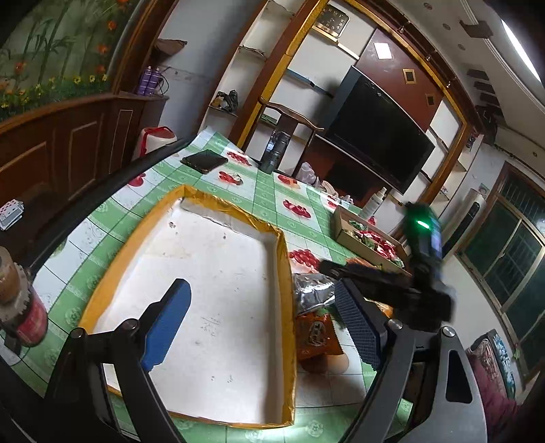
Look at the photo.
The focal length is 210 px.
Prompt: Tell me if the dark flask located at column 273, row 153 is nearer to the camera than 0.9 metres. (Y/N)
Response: Y

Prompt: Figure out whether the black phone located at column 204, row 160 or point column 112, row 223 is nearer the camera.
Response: Point column 112, row 223

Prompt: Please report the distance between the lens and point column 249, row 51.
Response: Approximately 1.204 metres

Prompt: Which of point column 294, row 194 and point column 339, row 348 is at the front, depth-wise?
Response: Point column 339, row 348

